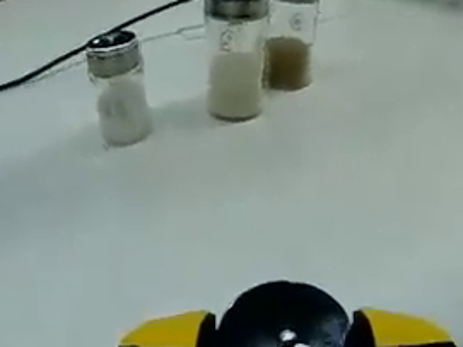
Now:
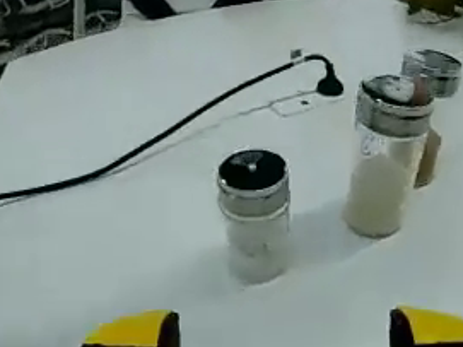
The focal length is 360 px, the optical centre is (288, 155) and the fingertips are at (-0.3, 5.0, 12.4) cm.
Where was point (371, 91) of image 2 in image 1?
out of view
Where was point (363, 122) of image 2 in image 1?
[208, 12]
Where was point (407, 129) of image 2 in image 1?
[245, 10]
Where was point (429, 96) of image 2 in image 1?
out of view
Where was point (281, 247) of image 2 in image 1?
[140, 113]
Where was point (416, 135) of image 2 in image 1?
[255, 17]
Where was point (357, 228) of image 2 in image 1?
[214, 112]
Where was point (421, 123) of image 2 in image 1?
[258, 5]
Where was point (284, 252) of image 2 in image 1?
[143, 119]
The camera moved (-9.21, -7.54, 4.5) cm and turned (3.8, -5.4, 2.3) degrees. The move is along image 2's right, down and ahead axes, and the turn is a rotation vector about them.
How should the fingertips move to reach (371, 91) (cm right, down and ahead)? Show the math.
Match in image 1: out of view, so can't triangulate
Depth by eye ≈ 23.2 cm
Right of the camera ≈ 5.5 cm
Down from the camera ≈ -4.3 cm
From the fingertips = (right, down, depth) − fingertips = (5.5, -4.3, 23.2) − (-0.3, 5.0, 12.4) = (5.8, -9.3, 10.8) cm
Between the fingers? no
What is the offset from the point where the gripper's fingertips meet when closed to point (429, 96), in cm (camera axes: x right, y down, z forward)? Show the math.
Match in image 1: out of view, so can't triangulate
Depth by eye ≈ 23.3 cm
Right of the camera ≈ 9.7 cm
Down from the camera ≈ -4.1 cm
From the fingertips = (right, down, depth) − fingertips = (9.7, -4.1, 23.3) − (-0.3, 5.0, 12.4) = (10.0, -9.1, 10.9) cm
Between the fingers? no
